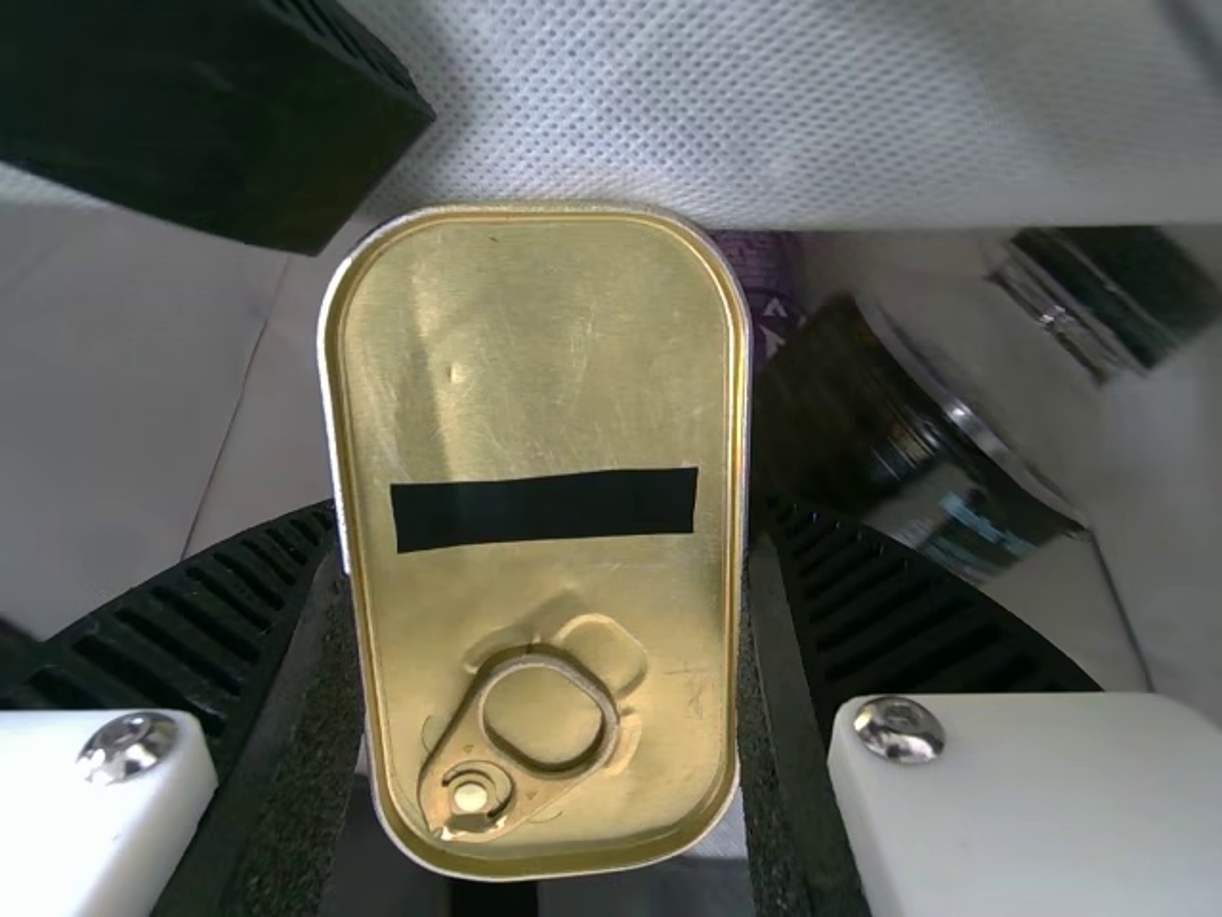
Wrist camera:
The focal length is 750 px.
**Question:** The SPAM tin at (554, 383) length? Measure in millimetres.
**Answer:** Roughly 95mm

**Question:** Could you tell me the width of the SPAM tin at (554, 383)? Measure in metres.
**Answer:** Roughly 0.054m

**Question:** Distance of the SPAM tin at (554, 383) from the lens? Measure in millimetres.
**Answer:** Roughly 99mm

